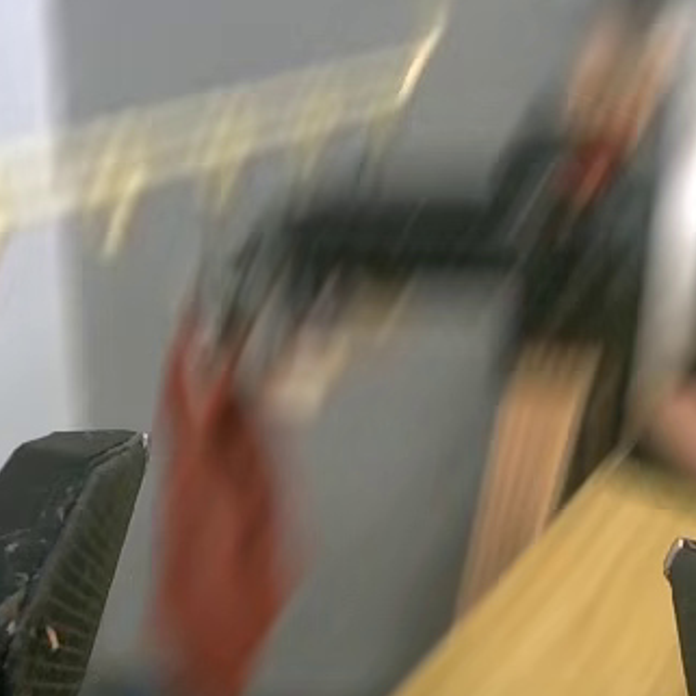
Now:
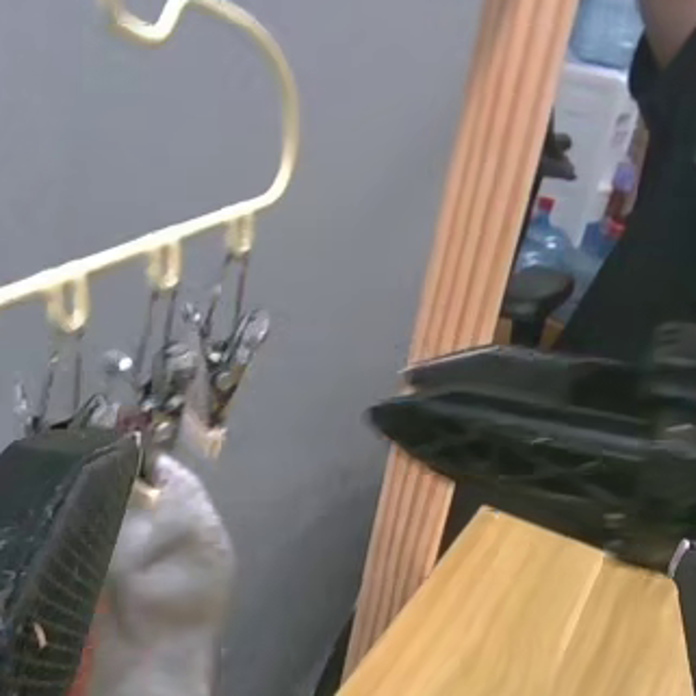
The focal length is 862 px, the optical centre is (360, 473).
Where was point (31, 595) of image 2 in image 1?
on the gripper
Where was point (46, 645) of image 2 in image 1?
on the gripper
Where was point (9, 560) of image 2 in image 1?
on the gripper
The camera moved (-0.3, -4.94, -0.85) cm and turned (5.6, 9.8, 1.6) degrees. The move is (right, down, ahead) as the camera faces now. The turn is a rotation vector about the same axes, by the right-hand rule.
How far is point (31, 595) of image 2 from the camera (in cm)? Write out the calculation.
Match in image 1: it moves with the camera, so can't triangulate
Estimated depth ≈ 6.6 cm
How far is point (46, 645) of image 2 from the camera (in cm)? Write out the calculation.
Match in image 1: it moves with the camera, so can't triangulate
Estimated depth ≈ 7.1 cm
